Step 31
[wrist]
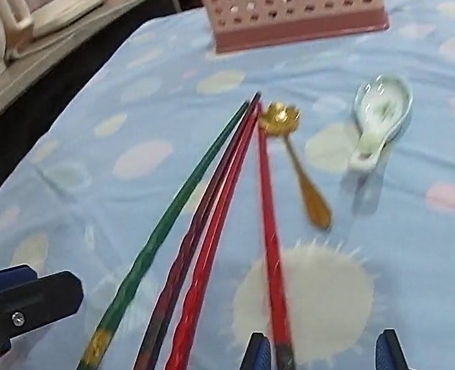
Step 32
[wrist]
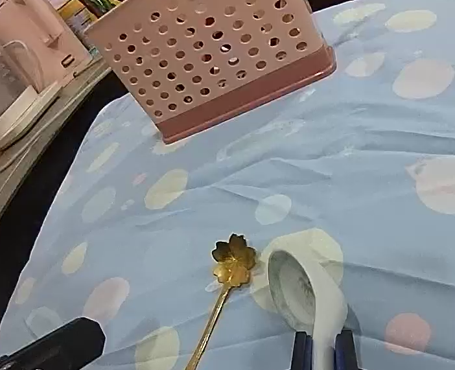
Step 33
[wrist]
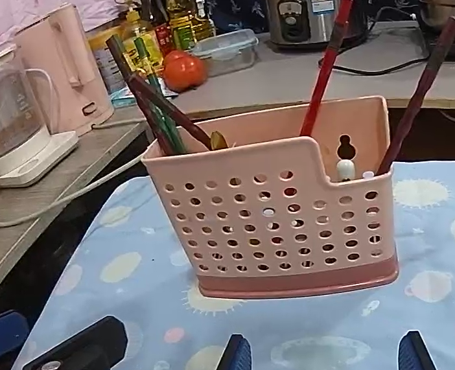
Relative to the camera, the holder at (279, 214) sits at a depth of 30 cm.
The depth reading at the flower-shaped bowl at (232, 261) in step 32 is 21 cm.
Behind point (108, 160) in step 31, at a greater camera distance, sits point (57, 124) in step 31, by 12 cm.
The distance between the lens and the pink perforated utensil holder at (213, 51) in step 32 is 33 cm.
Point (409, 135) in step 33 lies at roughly 68 cm from the camera.
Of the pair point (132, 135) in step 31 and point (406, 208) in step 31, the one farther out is point (132, 135) in step 31.
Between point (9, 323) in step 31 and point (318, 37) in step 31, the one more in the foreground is point (9, 323) in step 31.
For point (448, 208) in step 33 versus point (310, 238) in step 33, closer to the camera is point (310, 238) in step 33.
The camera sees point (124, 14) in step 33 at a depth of 112 cm.
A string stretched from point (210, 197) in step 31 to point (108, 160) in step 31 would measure 12 cm.
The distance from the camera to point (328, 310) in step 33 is 31 cm.
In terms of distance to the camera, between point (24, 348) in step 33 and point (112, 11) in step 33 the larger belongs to point (112, 11) in step 33.
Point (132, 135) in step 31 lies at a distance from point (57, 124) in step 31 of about 16 cm.
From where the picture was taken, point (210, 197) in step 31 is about 24 cm away.
